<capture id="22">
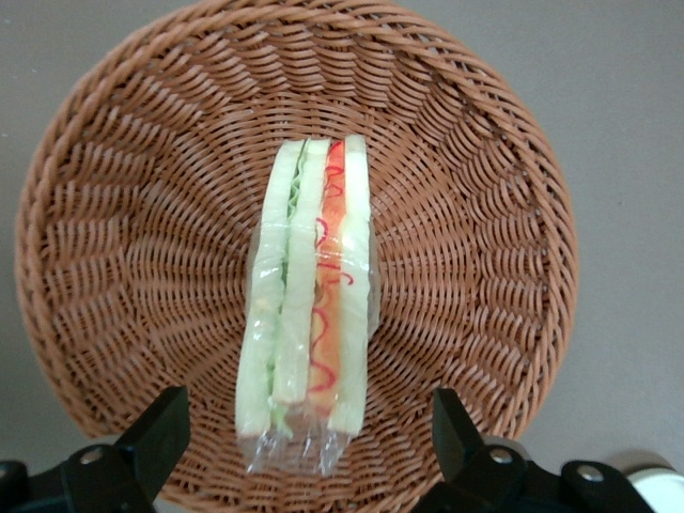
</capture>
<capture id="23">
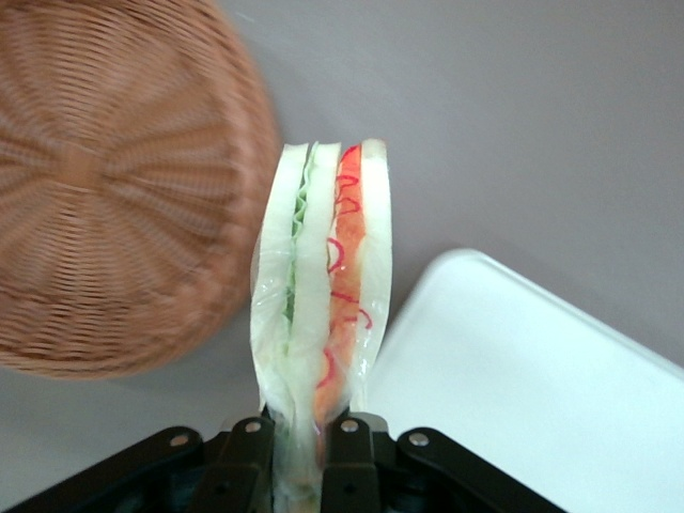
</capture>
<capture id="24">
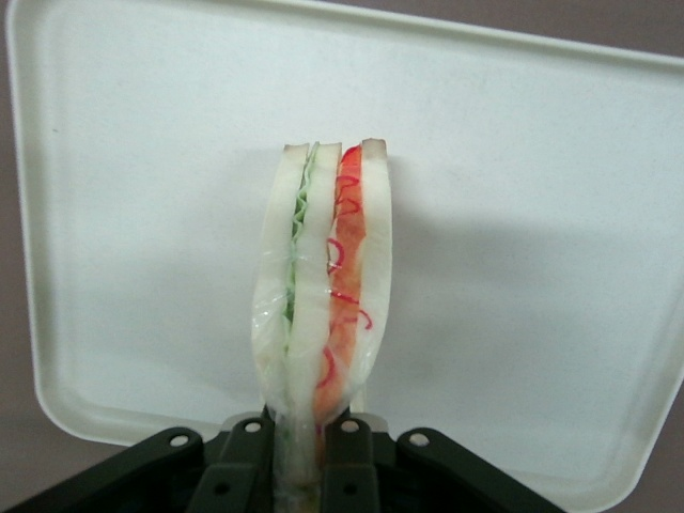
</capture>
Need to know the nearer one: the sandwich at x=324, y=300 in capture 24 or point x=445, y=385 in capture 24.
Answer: The sandwich at x=324, y=300 in capture 24.
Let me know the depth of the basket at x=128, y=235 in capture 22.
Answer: Close to 10.0 inches.
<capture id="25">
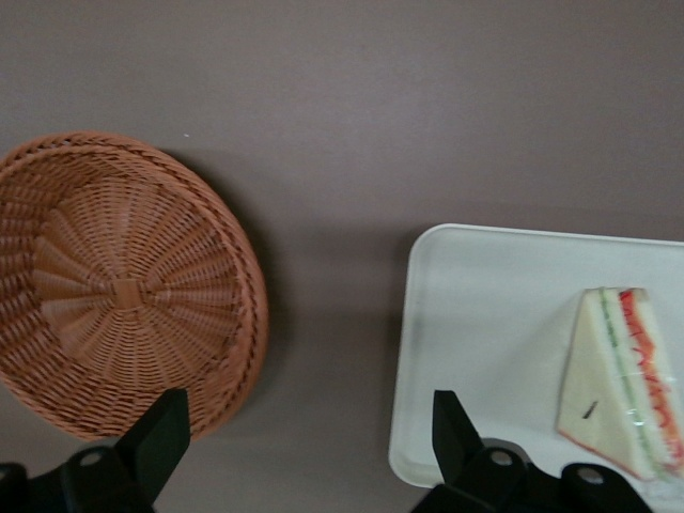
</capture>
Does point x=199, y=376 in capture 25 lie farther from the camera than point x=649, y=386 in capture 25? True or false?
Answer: true
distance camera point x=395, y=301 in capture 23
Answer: Roughly 13.4 inches from the viewpoint.
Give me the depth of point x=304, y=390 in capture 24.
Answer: Depth: 4.8 inches.
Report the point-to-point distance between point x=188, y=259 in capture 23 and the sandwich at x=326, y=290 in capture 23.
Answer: They're about 8.6 inches apart.
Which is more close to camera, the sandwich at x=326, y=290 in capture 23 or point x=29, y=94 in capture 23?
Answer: The sandwich at x=326, y=290 in capture 23, by the look of it.
